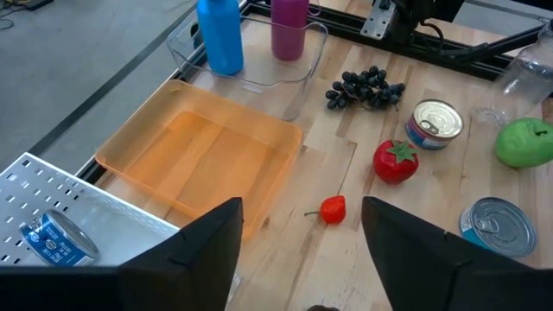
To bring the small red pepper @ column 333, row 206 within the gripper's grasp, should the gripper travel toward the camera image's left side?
no
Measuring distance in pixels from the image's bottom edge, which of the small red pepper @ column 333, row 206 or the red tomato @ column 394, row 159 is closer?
the small red pepper
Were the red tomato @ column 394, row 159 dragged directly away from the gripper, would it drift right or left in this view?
right
